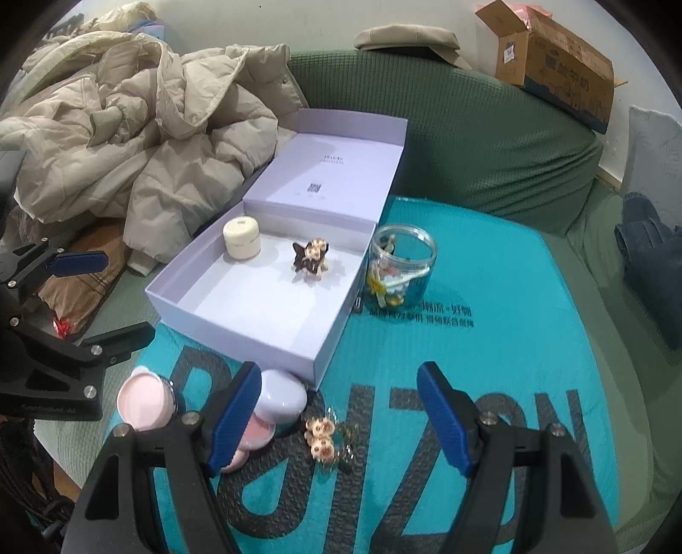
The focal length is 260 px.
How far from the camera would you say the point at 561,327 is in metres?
0.291

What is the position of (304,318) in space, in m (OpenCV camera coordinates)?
(-0.038, 0.026, 0.302)

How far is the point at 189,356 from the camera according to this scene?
0.856 feet

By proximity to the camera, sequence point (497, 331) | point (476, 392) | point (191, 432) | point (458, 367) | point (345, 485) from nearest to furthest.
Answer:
point (191, 432) → point (345, 485) → point (476, 392) → point (458, 367) → point (497, 331)

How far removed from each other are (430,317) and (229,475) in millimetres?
283

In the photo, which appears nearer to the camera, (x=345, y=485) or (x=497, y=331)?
(x=345, y=485)

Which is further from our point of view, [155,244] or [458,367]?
[155,244]

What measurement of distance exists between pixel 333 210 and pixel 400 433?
0.965ft

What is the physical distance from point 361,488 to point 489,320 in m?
0.256

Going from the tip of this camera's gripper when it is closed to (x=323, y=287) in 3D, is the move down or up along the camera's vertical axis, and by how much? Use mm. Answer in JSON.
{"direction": "up", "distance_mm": 47}

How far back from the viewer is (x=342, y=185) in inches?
15.04

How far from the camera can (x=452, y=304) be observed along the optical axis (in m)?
0.325

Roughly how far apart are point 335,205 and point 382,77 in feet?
1.007

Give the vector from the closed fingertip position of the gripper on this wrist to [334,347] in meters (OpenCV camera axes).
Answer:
(-0.004, 0.019, 0.144)

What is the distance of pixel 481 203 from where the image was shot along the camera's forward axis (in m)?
0.530

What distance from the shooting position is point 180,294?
0.308m

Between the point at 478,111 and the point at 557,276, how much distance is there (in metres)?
0.360

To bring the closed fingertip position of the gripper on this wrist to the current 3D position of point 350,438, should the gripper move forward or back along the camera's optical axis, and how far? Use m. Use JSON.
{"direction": "forward", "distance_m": 0.080}

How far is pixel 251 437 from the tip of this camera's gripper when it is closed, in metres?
0.125

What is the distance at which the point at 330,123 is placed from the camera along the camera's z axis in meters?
0.442

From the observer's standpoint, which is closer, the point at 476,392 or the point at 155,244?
the point at 476,392

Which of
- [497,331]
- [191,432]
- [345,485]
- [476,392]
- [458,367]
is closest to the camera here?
[191,432]

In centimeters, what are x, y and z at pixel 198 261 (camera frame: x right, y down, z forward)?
(-19.4, -4.7, 32.8)

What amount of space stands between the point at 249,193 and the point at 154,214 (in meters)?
0.163

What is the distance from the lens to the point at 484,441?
2.51 inches

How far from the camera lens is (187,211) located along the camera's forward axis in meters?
0.360

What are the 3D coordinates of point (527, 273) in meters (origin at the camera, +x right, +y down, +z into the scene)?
(0.326, -0.037, 0.363)
